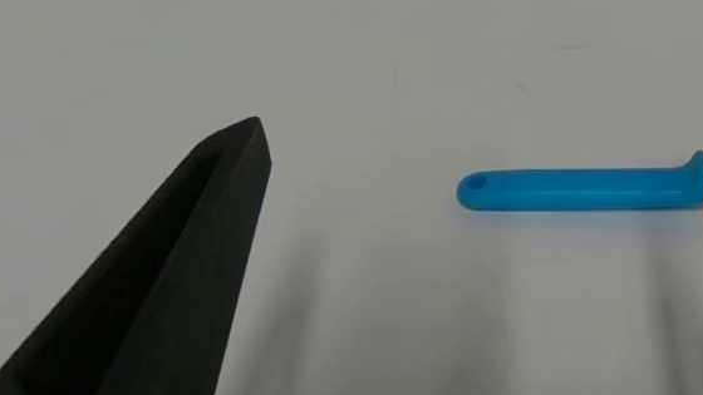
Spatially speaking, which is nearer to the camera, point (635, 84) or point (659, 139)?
point (659, 139)

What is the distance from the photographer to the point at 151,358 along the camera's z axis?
85 mm

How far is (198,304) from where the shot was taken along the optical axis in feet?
0.321

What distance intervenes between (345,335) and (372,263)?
2.6 centimetres

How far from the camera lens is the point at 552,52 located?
0.305m

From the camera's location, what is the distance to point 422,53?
314 mm

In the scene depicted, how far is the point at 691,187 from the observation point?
0.229m

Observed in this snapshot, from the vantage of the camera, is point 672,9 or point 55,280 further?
point 672,9

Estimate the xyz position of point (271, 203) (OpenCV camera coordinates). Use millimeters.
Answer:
(-23, 2, 263)

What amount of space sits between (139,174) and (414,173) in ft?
0.293

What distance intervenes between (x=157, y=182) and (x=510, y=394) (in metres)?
0.137

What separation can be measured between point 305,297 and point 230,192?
0.128 meters

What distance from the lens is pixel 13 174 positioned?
29.0cm

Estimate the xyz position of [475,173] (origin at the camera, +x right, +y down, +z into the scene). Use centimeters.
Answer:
(3.9, -0.7, 25.0)

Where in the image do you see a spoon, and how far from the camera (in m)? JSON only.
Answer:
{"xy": [662, 183], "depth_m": 0.231}

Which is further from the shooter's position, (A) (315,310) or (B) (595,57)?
(B) (595,57)

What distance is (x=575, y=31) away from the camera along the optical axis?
31.4 cm

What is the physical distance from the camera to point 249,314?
0.231 meters
